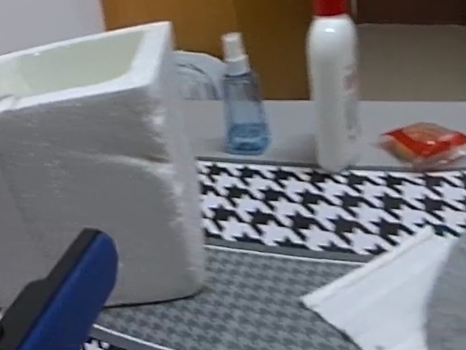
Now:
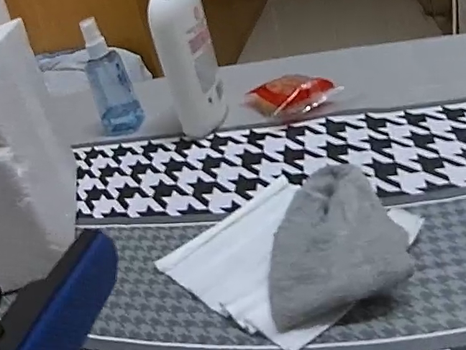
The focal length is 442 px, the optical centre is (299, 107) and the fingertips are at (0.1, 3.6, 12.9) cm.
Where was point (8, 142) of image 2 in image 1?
[171, 158]
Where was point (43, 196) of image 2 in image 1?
[189, 216]
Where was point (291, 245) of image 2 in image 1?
[451, 297]
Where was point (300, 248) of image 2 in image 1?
[459, 301]
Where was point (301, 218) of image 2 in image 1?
[458, 272]
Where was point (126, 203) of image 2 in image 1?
[260, 229]
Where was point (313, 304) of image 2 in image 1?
out of view
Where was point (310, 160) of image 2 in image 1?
[450, 212]
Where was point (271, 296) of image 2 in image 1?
[429, 344]
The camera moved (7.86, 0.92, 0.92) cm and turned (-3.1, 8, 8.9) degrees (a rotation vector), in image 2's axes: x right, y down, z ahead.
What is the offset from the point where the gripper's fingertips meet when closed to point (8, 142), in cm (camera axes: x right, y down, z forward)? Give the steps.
Same point in image 1: (171, 158)
Lens distortion: too large to triangulate
Estimated depth ~ 23.7 cm
Right of the camera ~ -18.5 cm
Down from the camera ~ 2.2 cm
Offset = (right, down, depth) - fingertips = (-18.5, 2.2, 23.7) - (0.1, 3.6, 12.9) = (-18.6, -1.4, 10.8) cm
Is that point where the fingertips would close? no
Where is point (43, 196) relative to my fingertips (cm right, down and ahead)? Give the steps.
Same point in image 1: (189, 216)
Lens distortion: too large to triangulate
Estimated depth ~ 27.2 cm
Right of the camera ~ -18.2 cm
Down from the camera ~ 6.4 cm
Offset = (right, down, depth) - fingertips = (-18.2, 6.4, 27.2) - (0.1, 3.6, 12.9) = (-18.3, 2.8, 14.3) cm
Is that point where the fingertips would close? no
